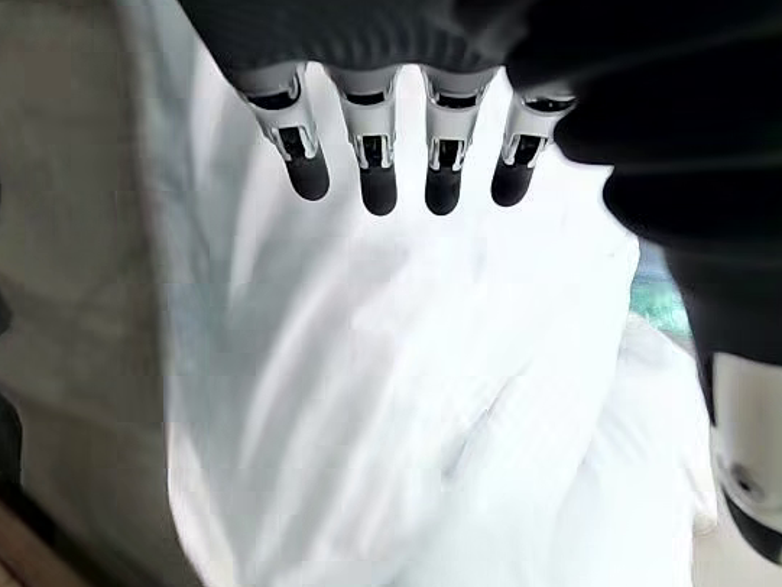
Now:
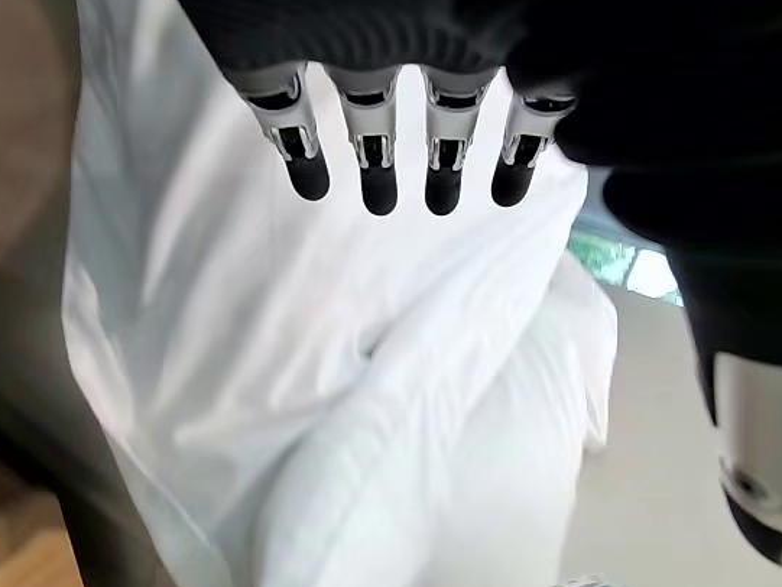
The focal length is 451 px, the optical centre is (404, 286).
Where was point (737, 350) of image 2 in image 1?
on the gripper
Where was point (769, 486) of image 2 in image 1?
on the gripper
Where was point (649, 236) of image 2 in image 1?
on the gripper
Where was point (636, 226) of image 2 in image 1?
on the gripper
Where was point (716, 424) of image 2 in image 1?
on the gripper
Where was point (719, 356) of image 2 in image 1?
on the gripper
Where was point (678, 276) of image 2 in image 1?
on the gripper
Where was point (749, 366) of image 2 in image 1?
on the gripper
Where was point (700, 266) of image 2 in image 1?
on the gripper
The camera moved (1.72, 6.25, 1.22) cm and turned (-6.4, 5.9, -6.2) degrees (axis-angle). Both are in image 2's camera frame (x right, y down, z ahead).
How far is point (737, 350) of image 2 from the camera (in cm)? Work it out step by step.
In image 1: it moves with the camera, so can't triangulate
Estimated depth: about 6.2 cm
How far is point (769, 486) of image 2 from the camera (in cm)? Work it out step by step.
In image 1: it moves with the camera, so can't triangulate
Estimated depth: about 6.9 cm
